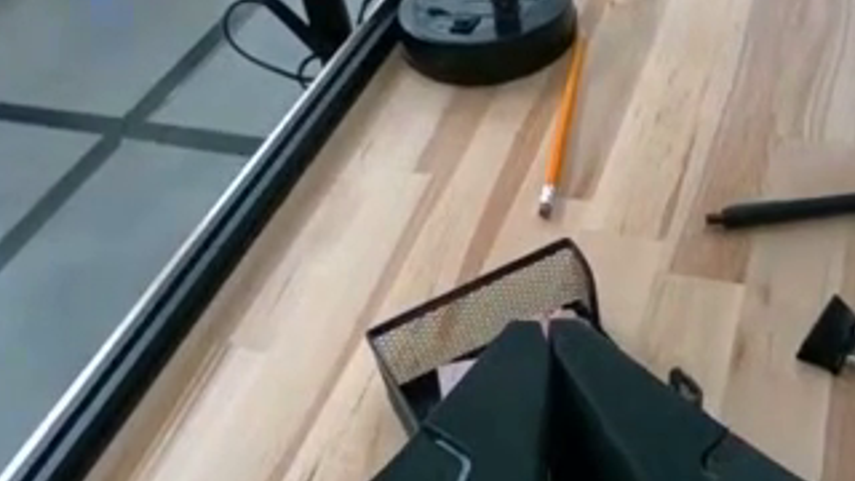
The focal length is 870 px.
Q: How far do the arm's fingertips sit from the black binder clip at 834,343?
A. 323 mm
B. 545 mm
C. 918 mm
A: A
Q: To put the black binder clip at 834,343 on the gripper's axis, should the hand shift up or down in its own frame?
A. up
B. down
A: B
